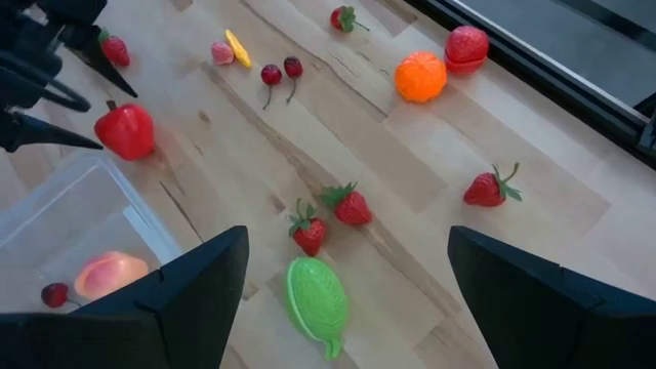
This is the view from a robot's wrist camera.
Check whether the distance from the camera to the spot at column 246, row 42 is below 0.2 metres. Reply YES or NO.
NO
Judging from the image, how far is the spot at column 461, row 194 from the spot at column 542, row 58?
0.169 metres
how far apart the spot at column 552, row 87 and the spot at column 59, row 294
0.529 metres
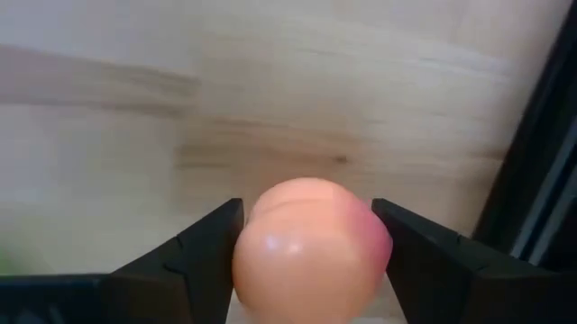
Check whether the distance from the camera to the spot at column 118, row 153 is below 0.06 metres. Reply YES or NO.
NO
Judging from the image, how far is the spot at column 447, row 238 from the spot at column 398, row 283?
0.023 metres
how far apart the spot at column 314, row 152 and the spot at column 145, row 236
0.080 metres
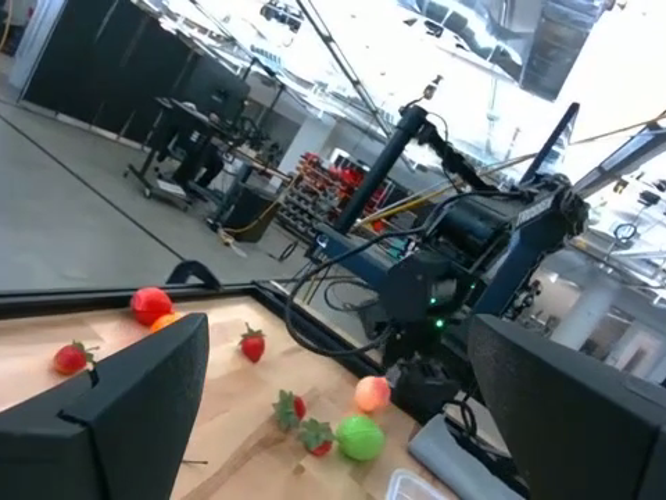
Check whether the distance from the camera to the spot at column 469, row 50 is below 7.3 metres. Reply YES or NO.
YES
Judging from the image, how far is the spot at column 193, row 390 from the spot at column 620, row 260?
5.067 metres
how far apart the spot at column 67, row 197 and the spot at column 469, row 50
3.560 metres
